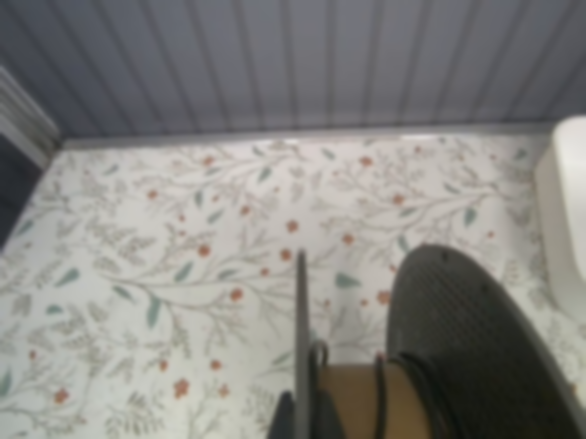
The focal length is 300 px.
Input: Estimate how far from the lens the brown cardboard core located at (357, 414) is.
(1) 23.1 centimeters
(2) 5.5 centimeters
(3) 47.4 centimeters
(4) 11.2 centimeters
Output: 4
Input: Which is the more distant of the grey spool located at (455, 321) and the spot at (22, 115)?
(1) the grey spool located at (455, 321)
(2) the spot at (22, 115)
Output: 2
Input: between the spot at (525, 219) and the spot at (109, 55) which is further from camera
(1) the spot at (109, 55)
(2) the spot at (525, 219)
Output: 1
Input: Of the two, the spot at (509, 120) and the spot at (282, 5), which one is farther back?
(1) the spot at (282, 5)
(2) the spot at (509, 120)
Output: 2
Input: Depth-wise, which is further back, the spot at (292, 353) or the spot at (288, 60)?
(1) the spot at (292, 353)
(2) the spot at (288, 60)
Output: 2
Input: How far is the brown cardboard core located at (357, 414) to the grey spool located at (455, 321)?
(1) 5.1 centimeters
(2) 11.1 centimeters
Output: 1
